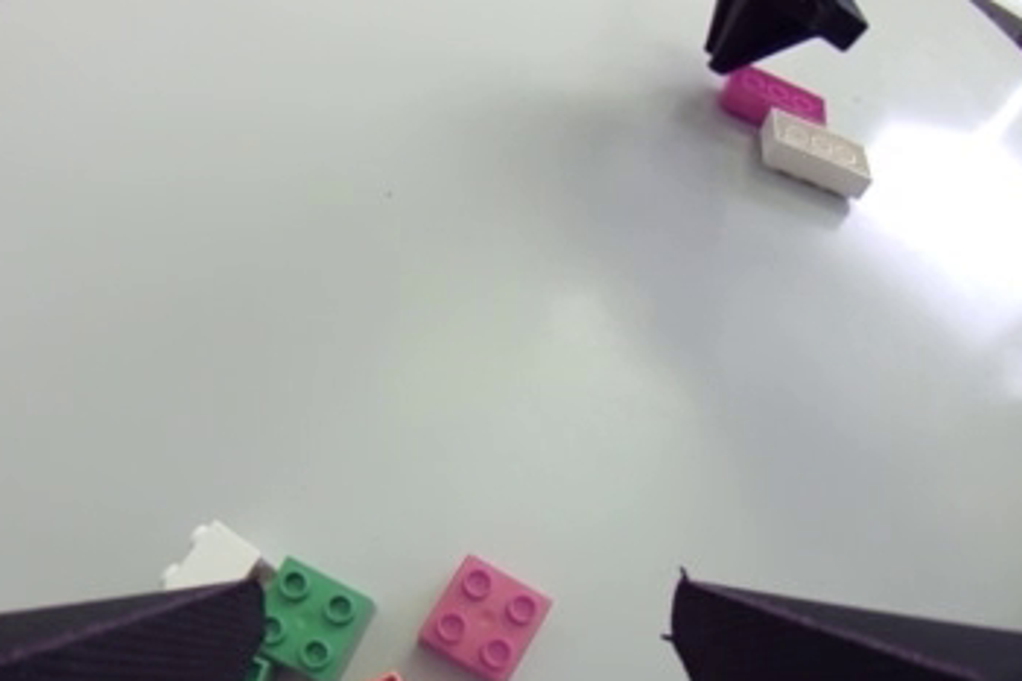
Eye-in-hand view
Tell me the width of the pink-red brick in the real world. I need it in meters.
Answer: Roughly 0.031 m.
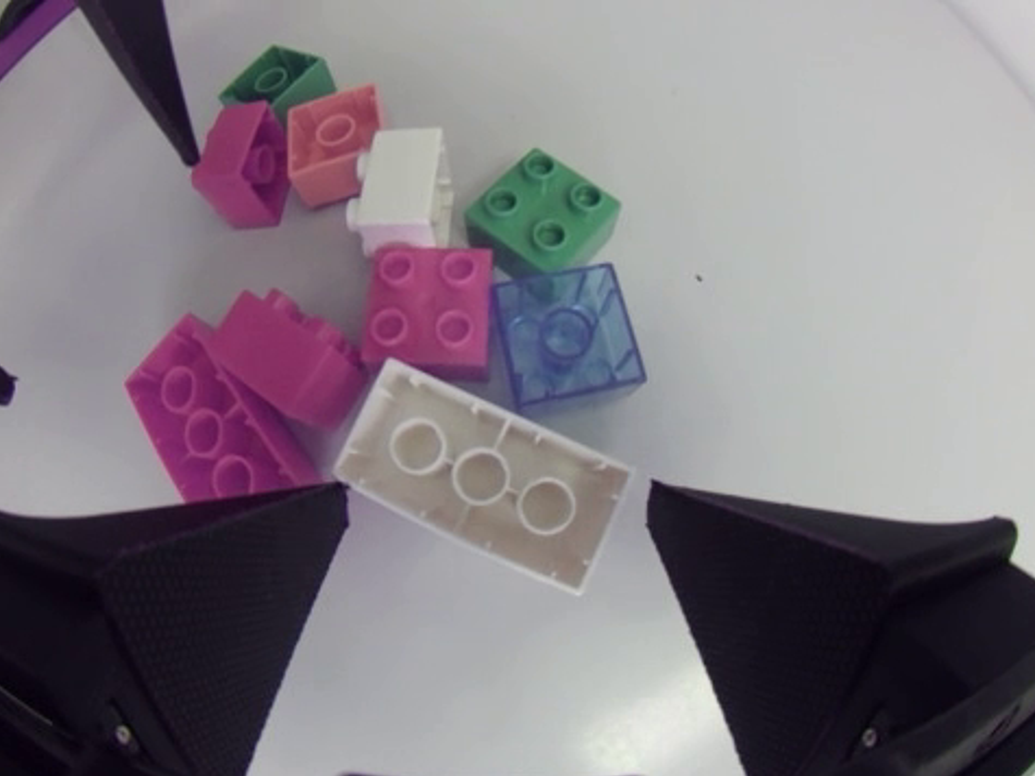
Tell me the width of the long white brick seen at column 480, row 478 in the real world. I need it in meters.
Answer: Roughly 0.030 m.
